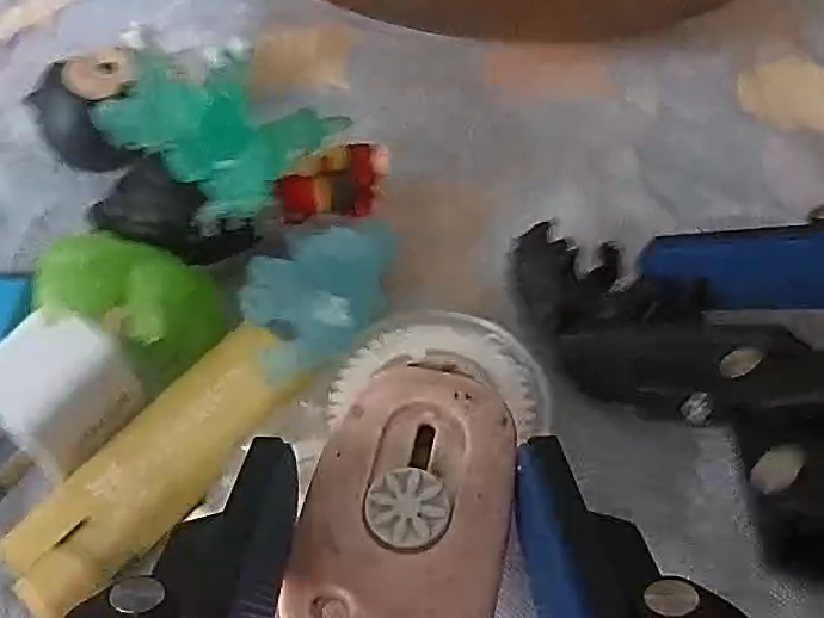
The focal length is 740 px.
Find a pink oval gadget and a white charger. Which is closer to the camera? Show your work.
Pink oval gadget: pixel (397, 583), depth ≈ 10.7 cm
White charger: pixel (50, 393), depth ≈ 13.2 cm
Compare the depths: 10.7 < 13.2
Answer: pink oval gadget
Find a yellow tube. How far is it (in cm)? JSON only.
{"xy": [158, 464], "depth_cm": 13.7}
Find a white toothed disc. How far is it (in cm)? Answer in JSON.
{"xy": [468, 351], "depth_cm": 15.2}
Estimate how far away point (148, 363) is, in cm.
14.9
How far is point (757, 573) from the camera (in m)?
0.128
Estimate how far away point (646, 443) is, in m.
0.150
